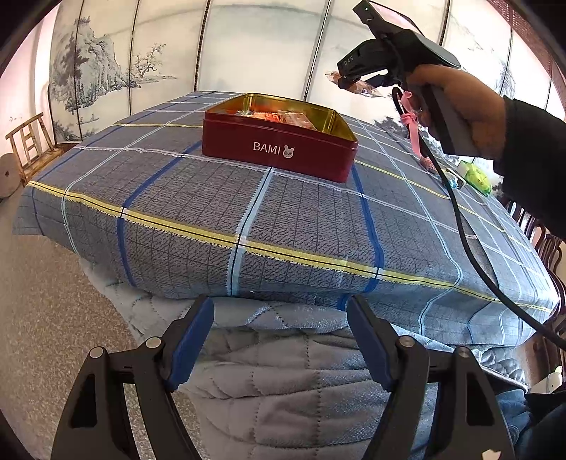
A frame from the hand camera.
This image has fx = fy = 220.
the surface at x=452, y=171 depth estimate = 41 centimetres
the surface at x=344, y=128 vs the surface at x=144, y=259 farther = The surface at x=344, y=128
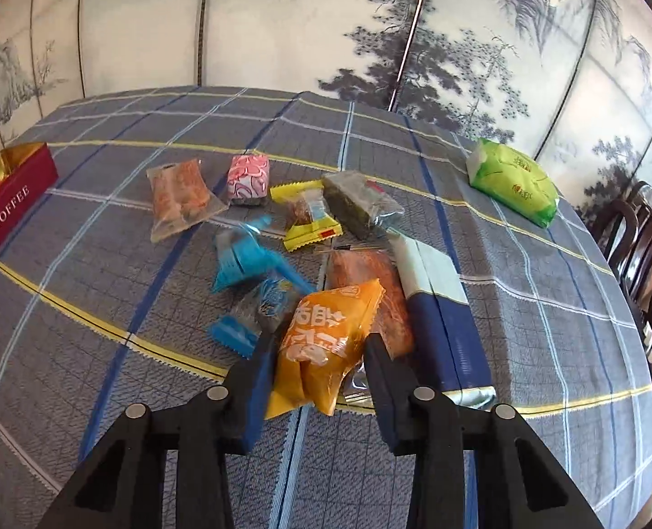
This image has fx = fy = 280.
the surface at x=154, y=191 depth estimate = 19 centimetres
the surface at x=259, y=119 vs the surface at x=469, y=73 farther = The surface at x=469, y=73
